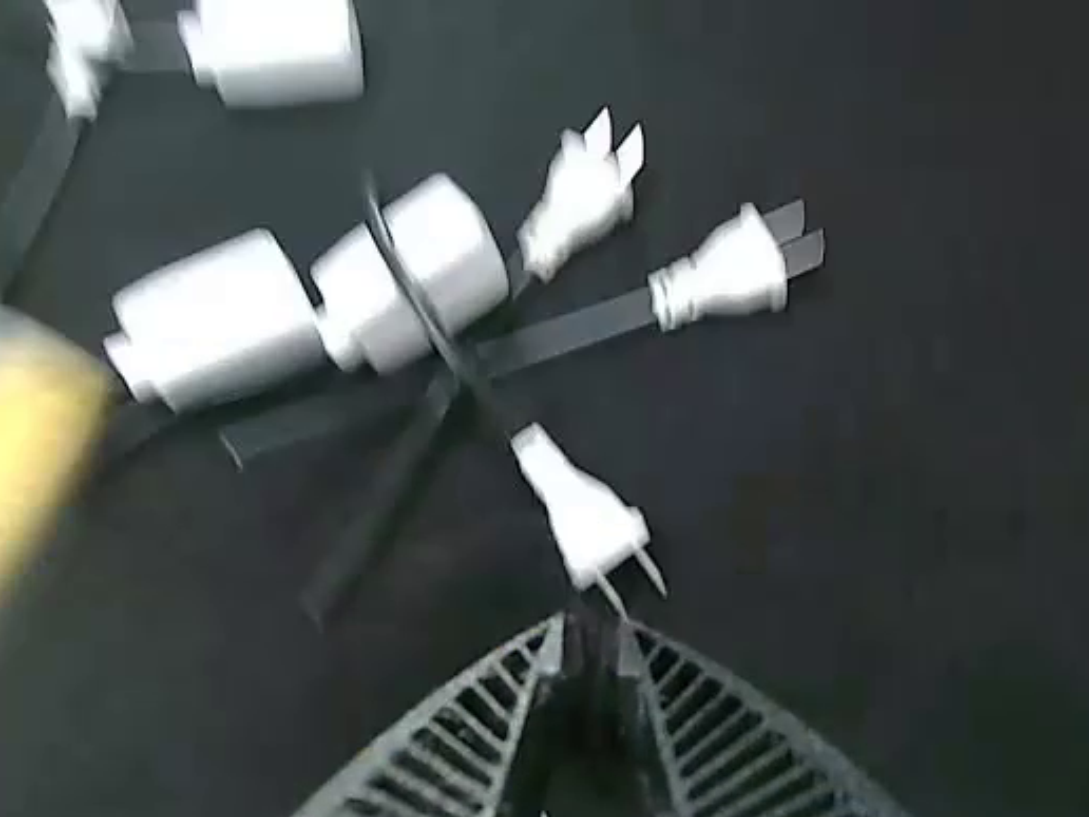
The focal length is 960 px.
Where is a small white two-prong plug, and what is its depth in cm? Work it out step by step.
Pixel: (579, 507)
Endpoints: (551, 532), (622, 500)
Apparent span = sqrt((622 - 551)^2 + (532 - 500)^2) = 78 px
True span: about 2.1 cm
Distance = focal length * true span / apparent span = 960 * 2.1 / 78 = 25.8 cm
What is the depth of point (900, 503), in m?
0.262
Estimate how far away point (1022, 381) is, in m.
0.274
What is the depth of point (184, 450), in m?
0.276
